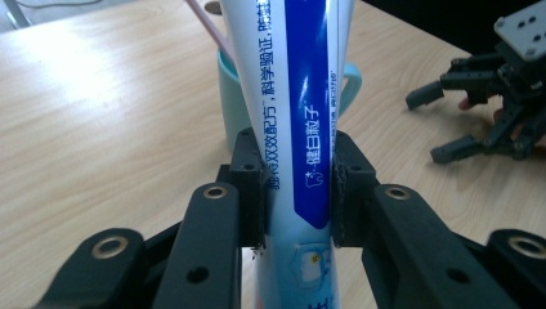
Out of the point at <90, 62> and the point at <182, 131>, which one is the farther away?
The point at <90, 62>
Out of the point at <272, 92> and the point at <206, 88>, which one is the farther away?
The point at <206, 88>
Out of the point at <258, 103> and the point at <425, 72>, which one is the farther away?
The point at <425, 72>
How far away does the point at <276, 28> sit from the point where this was shot? Report lengths in cm.
~7.5 cm
If you stretched a string from the point at <425, 72> straight to the point at <258, 103>, how long would it be? Report lengths in cm.
~40.8 cm
